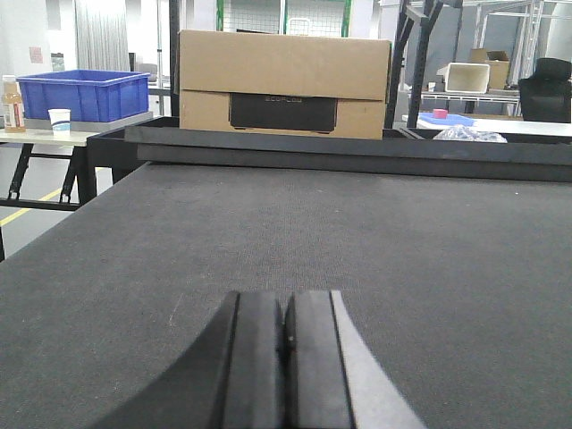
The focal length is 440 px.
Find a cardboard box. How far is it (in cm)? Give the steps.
Location: (266, 84)
Edges: (180, 79), (386, 90)
Apparent size = sqrt((386 - 180)**2 + (90 - 79)**2) = 206 px
Physical size ~ 44.3 cm
Depth = focal length * physical size / apparent size = 440 * 44.3 / 206 = 94.6 cm
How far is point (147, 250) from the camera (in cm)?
55.1
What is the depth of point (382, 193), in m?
0.832
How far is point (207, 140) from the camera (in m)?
0.949
